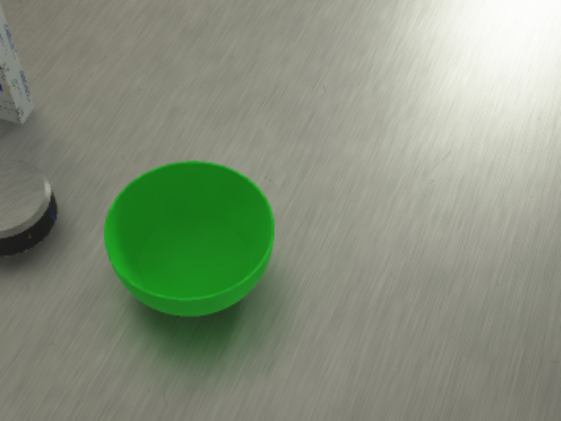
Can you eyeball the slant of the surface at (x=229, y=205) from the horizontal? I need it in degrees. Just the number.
62

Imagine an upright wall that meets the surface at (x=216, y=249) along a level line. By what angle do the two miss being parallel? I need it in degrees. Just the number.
90

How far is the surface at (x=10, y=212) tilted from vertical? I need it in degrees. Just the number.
90

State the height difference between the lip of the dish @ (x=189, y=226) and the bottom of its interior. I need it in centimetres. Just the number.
5

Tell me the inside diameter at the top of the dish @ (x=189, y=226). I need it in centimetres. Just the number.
13

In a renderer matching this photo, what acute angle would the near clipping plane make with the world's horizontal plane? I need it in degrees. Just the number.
37

